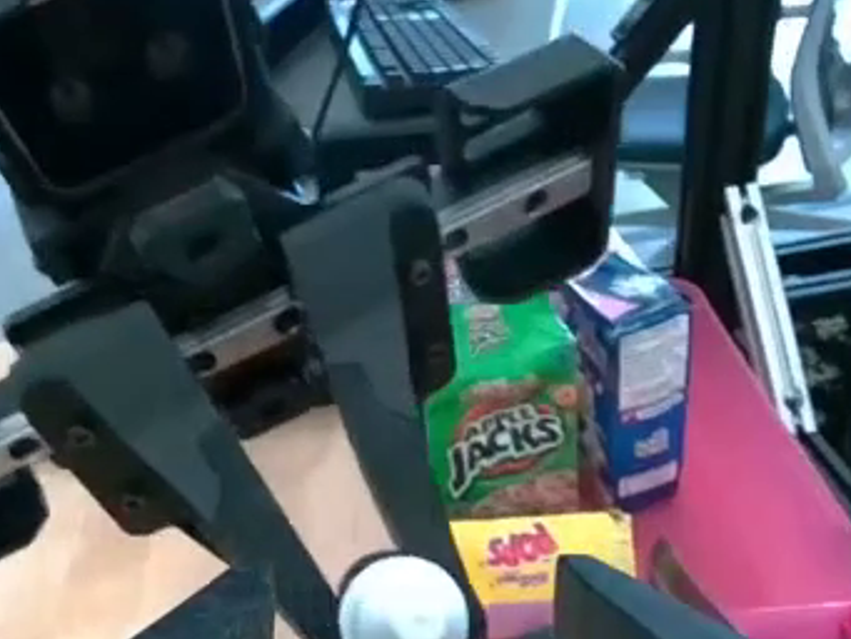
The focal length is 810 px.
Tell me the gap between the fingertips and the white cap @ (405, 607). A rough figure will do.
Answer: 4mm
